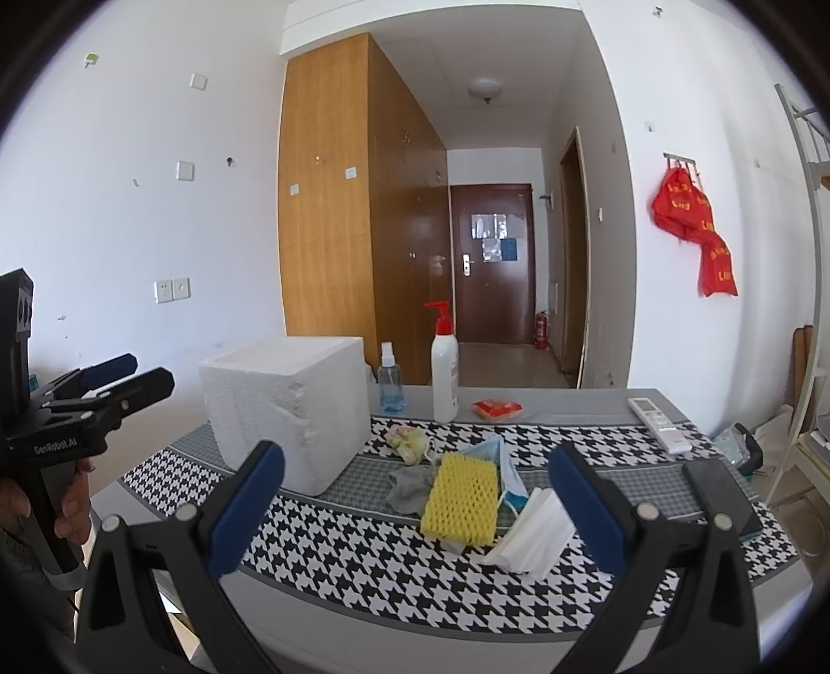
Which would survive longer if the image were gradually cropped from the left: the remote or the blue face mask?
A) the remote
B) the blue face mask
Answer: A
In a camera frame with z pointing forward, is the z-offset from the red packet at (495,409) to the yellow sponge positive or negative?
A) positive
B) negative
Answer: B
Sweeping a sheet leftward across the whole view, which ends up covered last: the remote or the blue face mask?
A) the blue face mask
B) the remote
Answer: A
